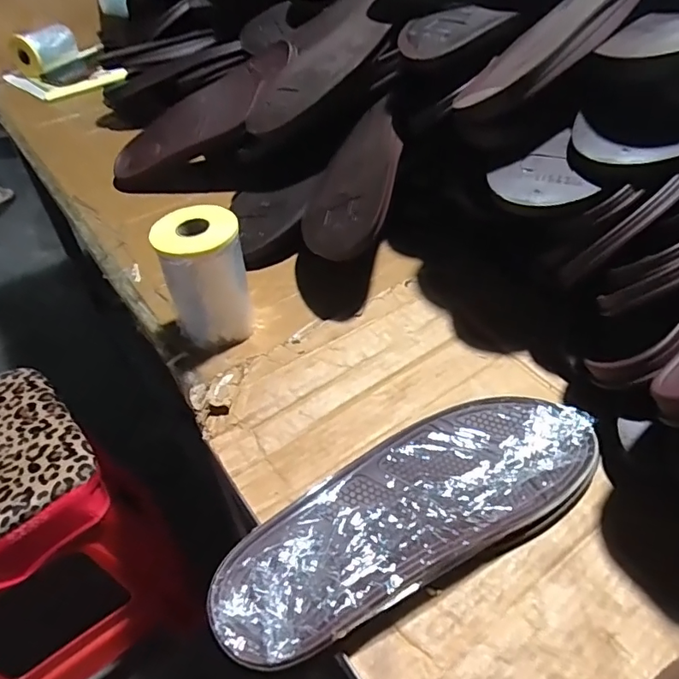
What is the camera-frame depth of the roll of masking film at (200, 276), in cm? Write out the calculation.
Edges: (187, 206), (216, 348)
True size parallel to the image plane ≈ 12.3 cm
Apparent size = sqrt((216 - 187)^2 + (348 - 206)^2) = 145 px
Focal length ≈ 510 px
Depth = focal length * true size / apparent size = 510 * 12.3 / 145 = 43.3 cm
